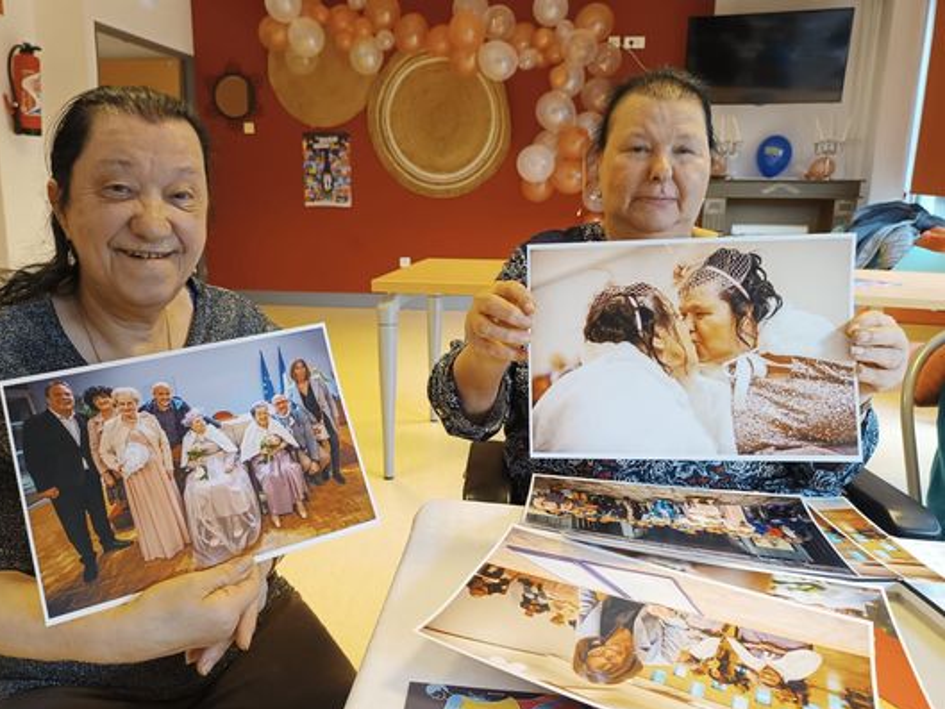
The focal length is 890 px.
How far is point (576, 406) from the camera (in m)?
1.006
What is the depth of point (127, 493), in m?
0.791
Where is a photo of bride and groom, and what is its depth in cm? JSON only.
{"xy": [694, 349], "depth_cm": 98.1}
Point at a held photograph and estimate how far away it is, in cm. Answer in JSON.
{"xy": [183, 465], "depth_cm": 80.7}
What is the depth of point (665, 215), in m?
1.191
